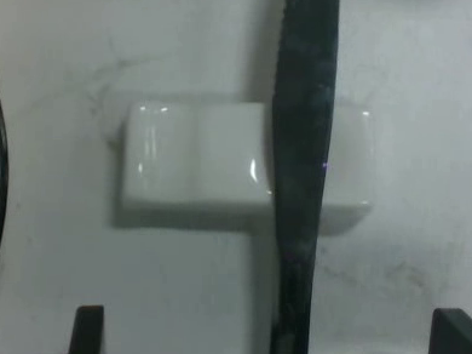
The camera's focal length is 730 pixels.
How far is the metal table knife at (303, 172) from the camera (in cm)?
21.5
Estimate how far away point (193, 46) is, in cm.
24.2
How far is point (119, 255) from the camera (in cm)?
23.1
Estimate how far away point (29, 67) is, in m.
0.244
